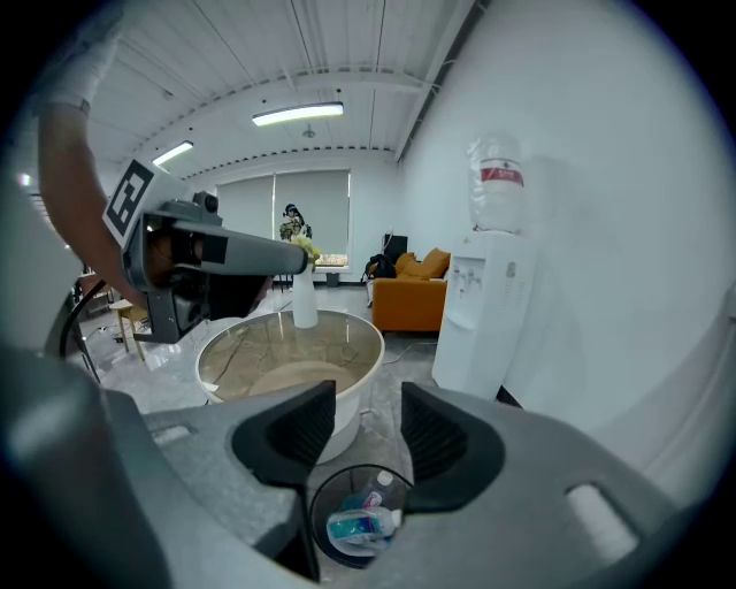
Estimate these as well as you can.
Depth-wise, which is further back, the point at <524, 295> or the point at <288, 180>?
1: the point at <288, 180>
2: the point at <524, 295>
1
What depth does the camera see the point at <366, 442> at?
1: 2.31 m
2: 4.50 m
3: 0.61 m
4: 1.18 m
3
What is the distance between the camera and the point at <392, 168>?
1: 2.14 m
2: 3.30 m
2
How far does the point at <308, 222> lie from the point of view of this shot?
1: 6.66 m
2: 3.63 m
2
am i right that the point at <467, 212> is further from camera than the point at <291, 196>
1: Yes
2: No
2
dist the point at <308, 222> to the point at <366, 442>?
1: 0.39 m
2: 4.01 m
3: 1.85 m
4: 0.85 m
2
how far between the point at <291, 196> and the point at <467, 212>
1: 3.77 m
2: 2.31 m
1
